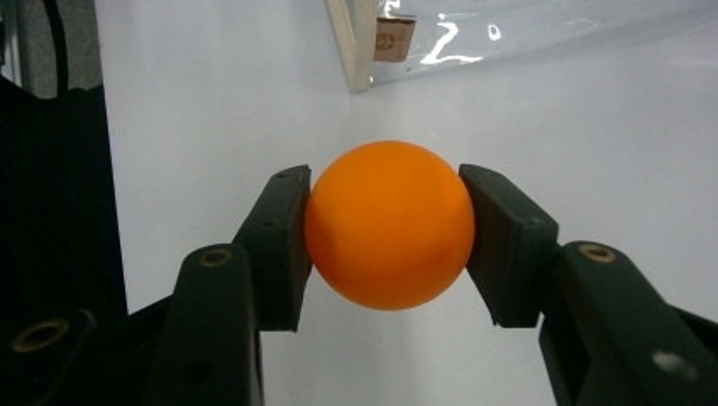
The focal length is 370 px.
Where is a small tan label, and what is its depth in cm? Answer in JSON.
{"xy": [395, 29], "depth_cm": 16.5}
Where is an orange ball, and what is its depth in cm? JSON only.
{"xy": [390, 210], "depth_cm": 8.4}
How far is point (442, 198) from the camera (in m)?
0.086
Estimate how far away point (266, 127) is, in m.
0.224
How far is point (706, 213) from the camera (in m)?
0.192
